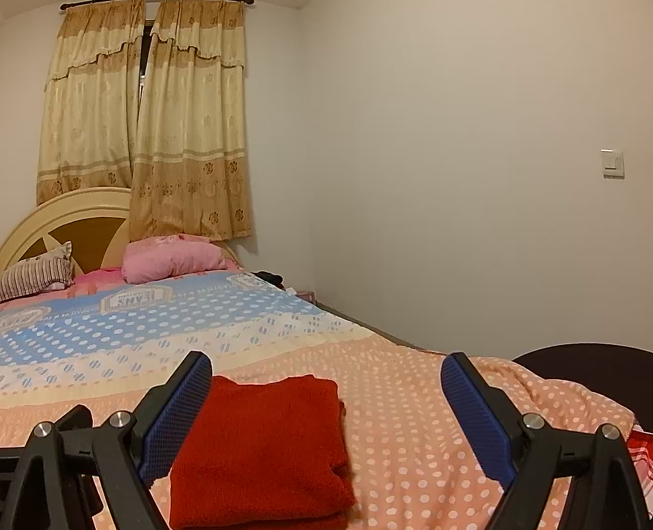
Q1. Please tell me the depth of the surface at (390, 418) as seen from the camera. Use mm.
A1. ~366 mm

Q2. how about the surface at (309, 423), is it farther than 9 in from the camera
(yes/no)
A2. yes

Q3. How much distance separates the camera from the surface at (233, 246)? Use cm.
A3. ~207.8 cm

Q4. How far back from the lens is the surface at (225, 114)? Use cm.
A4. ~187.9 cm

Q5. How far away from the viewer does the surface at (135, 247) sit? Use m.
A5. ~1.501 m

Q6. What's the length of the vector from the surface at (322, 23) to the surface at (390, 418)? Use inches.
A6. ~99.1 in

